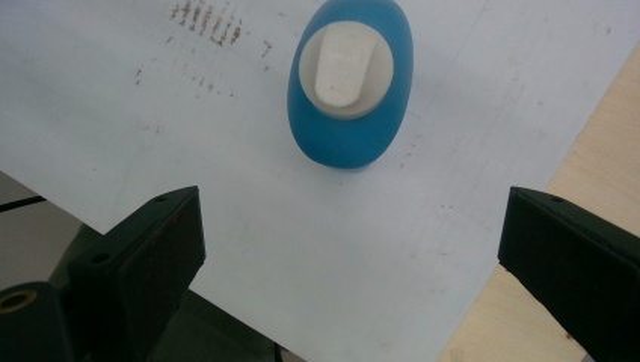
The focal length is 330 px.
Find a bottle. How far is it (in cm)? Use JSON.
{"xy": [346, 139], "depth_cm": 13.6}
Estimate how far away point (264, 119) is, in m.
0.309
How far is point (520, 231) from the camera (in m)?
0.088
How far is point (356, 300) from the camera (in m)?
0.305
